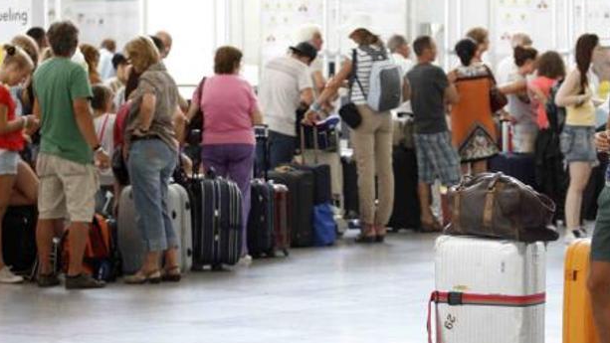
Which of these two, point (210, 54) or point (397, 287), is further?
point (210, 54)

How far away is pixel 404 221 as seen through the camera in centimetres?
1685

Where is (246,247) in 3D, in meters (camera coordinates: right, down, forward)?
(-0.44, 0.56, 14.09)

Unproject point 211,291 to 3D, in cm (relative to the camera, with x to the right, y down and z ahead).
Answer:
(-61, 78, 1229)

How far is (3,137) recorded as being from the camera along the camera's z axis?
1241 centimetres

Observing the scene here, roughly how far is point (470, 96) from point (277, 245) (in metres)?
2.51

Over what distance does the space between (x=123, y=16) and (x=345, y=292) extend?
52.2ft

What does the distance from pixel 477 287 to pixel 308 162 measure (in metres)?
8.36

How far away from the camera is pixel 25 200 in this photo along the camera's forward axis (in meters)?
13.0

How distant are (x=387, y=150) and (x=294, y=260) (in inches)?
68.8

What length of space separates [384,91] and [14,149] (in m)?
3.80

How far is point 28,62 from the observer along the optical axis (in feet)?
40.7

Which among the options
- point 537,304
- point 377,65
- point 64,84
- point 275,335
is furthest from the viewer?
point 377,65

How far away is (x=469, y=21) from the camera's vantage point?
25428 millimetres

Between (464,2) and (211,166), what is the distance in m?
12.3

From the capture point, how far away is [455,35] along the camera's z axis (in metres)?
25.3

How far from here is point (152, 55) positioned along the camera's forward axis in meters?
12.5

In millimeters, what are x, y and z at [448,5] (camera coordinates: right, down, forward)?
(1947, -2259, 25587)

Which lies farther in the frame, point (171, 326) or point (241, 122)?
point (241, 122)

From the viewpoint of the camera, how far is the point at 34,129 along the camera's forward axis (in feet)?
41.7

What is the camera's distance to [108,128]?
45.1ft

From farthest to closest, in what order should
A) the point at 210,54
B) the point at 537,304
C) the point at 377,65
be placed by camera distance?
1. the point at 210,54
2. the point at 377,65
3. the point at 537,304

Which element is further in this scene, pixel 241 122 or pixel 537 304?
pixel 241 122
